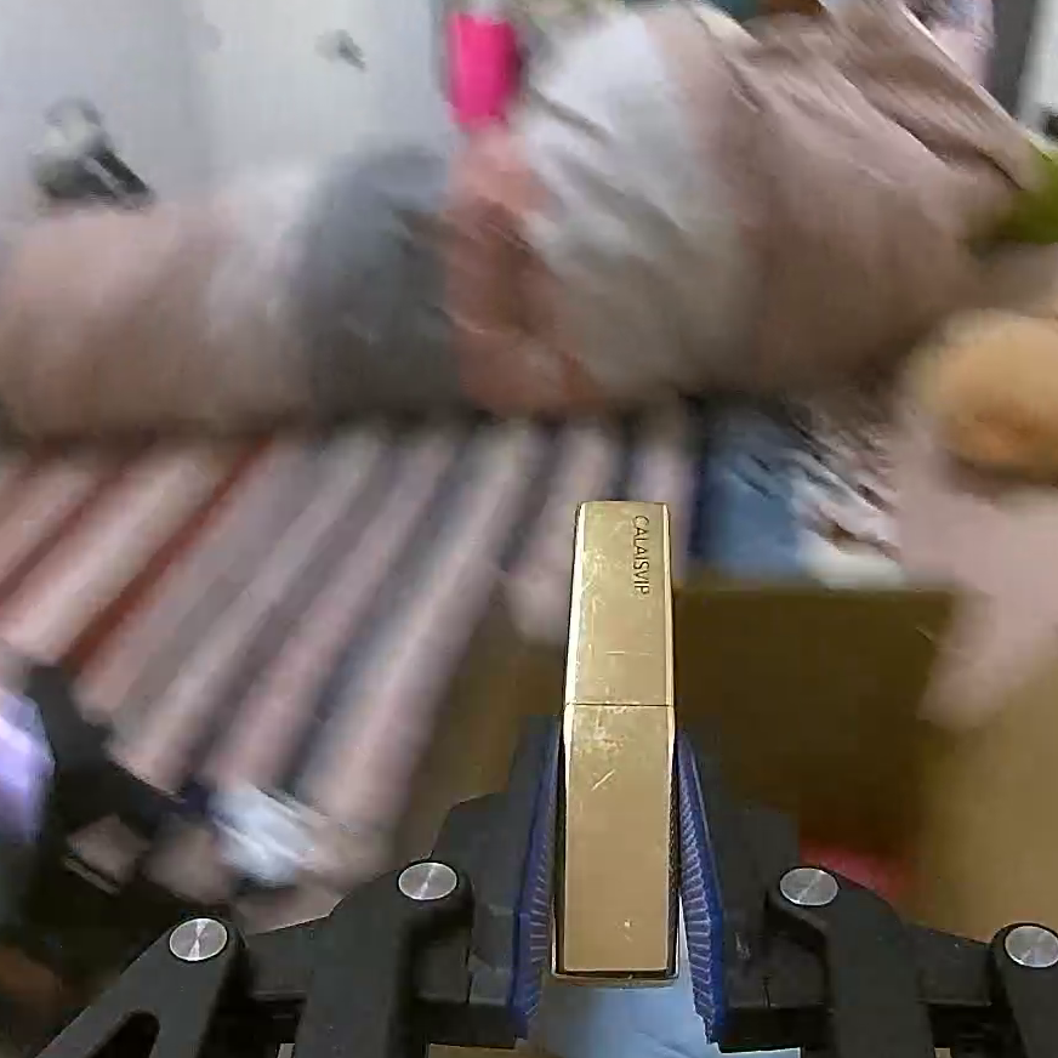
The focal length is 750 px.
Hey, how wide's the gold lipstick tube at column 619, row 733 (centimeters)? Number only.

2

